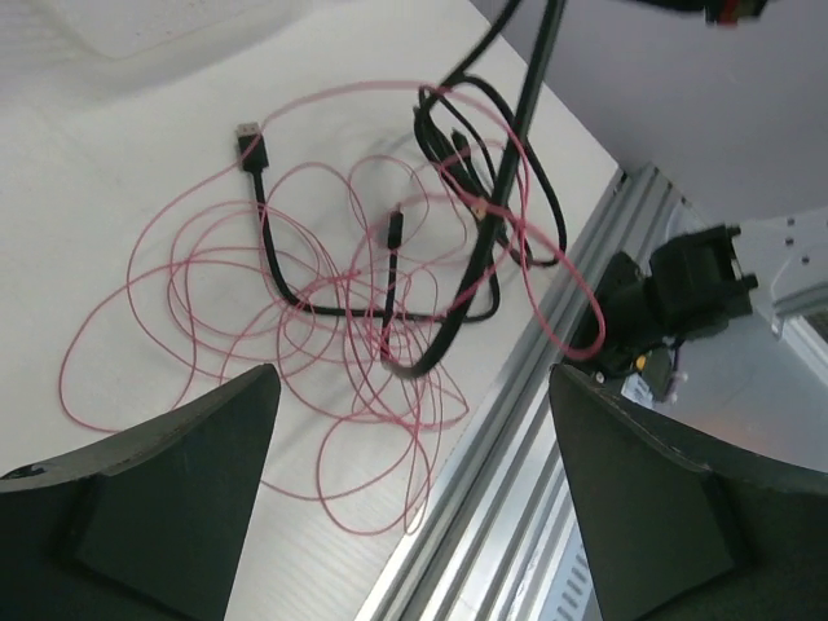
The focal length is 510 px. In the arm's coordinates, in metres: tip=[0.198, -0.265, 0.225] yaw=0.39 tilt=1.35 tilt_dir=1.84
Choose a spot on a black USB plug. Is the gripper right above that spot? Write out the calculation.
Black USB plug: at (249, 132)
Spot straight below the gripper: (261, 471)
Gap right in the image ≈ -0.045 m
Gap up in the image ≈ 0.256 m
Image right, in the arm's axes = (cos(yaw), sin(yaw)) = (cos(0.39), sin(0.39)) = (0.925, 0.380)
Image up, in the arm's axes = (-sin(yaw), cos(yaw)) = (-0.380, 0.925)
Move = gap right * image right + gap up * image up = -0.045 * (0.925, 0.380) + 0.256 * (-0.380, 0.925) = (-0.139, 0.220) m
Target = tip + move = (0.198, -0.265) + (-0.139, 0.220) = (0.059, -0.045) m
Length of the move = sqrt((-0.139)^2 + 0.220^2) = 0.260 m
Lined up (within 0.02 m)? 0.260 >= 0.02, so no
